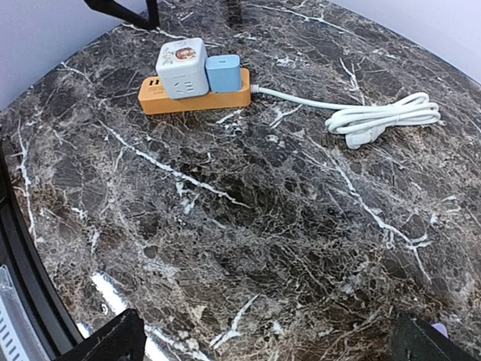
Input: To approach the white adapter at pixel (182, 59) from its side facing toward the gripper, should you come in from the right or left, in the camera's view?
Output: Right
Input: Drag the orange power strip horizontally toward the nearest side edge of the frame. Which of its sides is at the front, right or left?
Output: Left
